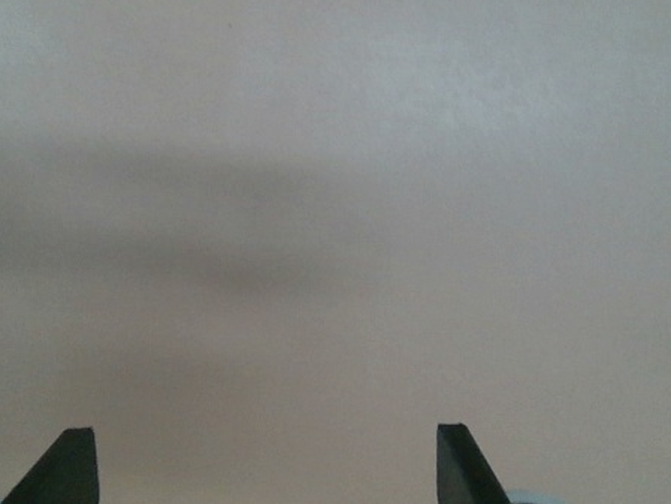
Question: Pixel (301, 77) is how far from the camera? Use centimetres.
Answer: 51.5

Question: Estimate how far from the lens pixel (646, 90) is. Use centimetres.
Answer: 51.0

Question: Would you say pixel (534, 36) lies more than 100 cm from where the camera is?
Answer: nope

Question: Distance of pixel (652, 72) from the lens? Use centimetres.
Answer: 50.7

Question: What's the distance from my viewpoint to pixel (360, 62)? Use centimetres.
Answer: 51.1

